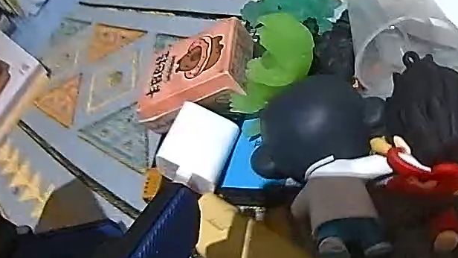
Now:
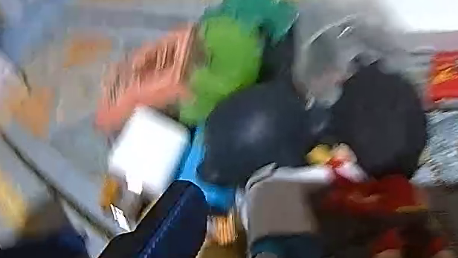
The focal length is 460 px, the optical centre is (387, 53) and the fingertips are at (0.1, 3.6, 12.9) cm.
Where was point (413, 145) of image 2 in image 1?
out of view
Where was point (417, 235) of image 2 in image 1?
out of view
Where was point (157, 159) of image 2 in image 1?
[207, 151]
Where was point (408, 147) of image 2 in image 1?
out of view
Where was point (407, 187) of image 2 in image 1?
out of view
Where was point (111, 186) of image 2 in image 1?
[154, 176]
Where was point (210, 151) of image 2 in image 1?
[266, 142]
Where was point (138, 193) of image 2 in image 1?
[186, 184]
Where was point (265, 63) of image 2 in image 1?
[315, 58]
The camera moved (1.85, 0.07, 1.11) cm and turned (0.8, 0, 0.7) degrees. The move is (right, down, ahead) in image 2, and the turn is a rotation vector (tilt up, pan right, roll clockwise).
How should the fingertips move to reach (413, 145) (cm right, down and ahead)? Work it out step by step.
In image 1: out of view, so can't triangulate
Depth by eye ≈ 13.9 cm
Right of the camera = (x - centre x) × depth / focal length = (413 - 387) × 13.9 / 460 = 0.8 cm
Down from the camera = (y - centre y) × depth / focal length = (145 - 53) × 13.9 / 460 = 2.8 cm
From the fingertips = (right, down, depth) - fingertips = (0.8, 2.8, 13.9) - (0.1, 3.6, 12.9) = (0.7, -0.8, 1.0) cm
Is that point where the fingertips would close? maybe
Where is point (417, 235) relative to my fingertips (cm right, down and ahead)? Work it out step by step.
In image 1: out of view, so can't triangulate
Depth by eye ≈ 12.8 cm
Right of the camera ≈ 0.9 cm
Down from the camera ≈ 5.3 cm
From the fingertips = (right, down, depth) - fingertips = (0.9, 5.3, 12.8) - (0.1, 3.6, 12.9) = (0.8, 1.7, -0.1) cm
Is that point where the fingertips would close? maybe
